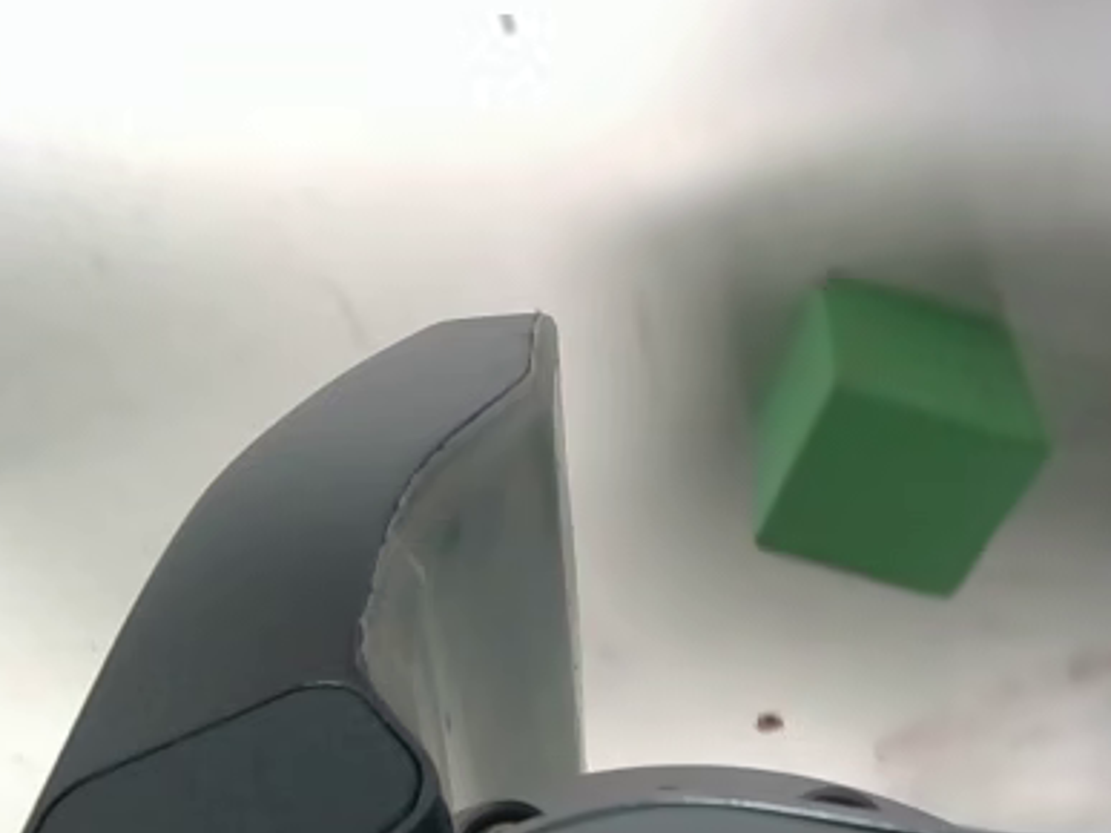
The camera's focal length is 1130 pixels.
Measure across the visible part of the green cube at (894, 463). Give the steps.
True size ≈ 5.4 cm
Endpoints: (864, 573), (939, 305)
Size in pixels = √((939 - 864)² + (573 - 305)²) = 278 px
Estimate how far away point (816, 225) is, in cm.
21.2
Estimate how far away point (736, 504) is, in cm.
25.7
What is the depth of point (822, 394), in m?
0.193
